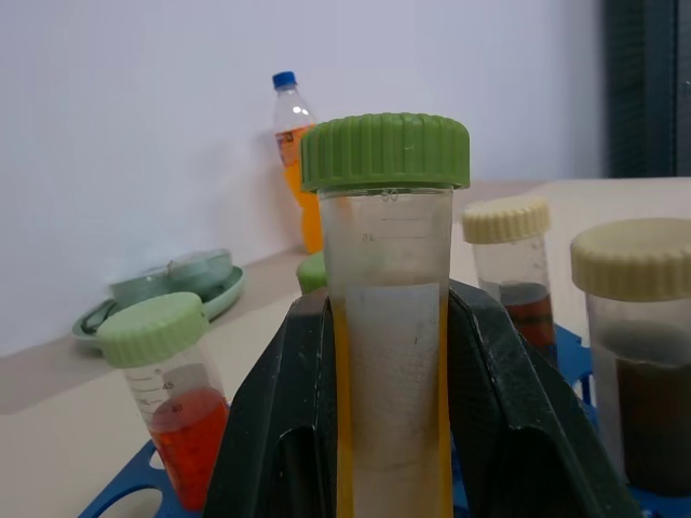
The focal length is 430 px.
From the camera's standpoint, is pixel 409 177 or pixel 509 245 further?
pixel 509 245

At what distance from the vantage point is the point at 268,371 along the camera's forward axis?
0.226 ft

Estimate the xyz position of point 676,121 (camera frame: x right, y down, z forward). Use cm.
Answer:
(76.5, -32.7, 97.0)

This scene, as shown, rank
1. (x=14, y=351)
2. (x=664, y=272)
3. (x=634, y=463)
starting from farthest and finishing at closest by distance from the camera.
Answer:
(x=14, y=351)
(x=634, y=463)
(x=664, y=272)

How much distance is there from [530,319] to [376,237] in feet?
0.392

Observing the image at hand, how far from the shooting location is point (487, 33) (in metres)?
0.836

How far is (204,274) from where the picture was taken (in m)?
0.466

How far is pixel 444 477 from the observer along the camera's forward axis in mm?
90

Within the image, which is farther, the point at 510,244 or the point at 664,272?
the point at 510,244

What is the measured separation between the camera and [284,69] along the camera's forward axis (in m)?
0.630

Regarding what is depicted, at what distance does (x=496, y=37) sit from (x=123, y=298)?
0.833m

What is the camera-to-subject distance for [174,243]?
581mm

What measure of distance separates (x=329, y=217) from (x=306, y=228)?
1.733ft

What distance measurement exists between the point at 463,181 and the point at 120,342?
0.117 meters

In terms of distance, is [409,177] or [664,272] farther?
[664,272]

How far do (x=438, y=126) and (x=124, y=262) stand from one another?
56.7cm

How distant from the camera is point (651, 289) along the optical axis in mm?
103

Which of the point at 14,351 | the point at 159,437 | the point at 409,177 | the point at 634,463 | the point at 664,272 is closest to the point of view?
the point at 409,177

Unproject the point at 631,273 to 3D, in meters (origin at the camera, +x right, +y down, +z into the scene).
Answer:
(0.071, 0.003, 0.104)

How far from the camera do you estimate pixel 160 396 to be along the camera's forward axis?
143 mm

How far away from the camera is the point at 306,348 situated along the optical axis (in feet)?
0.240

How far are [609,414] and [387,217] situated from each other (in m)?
0.102

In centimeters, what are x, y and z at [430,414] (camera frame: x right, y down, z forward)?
(1.7, 3.0, 8.3)
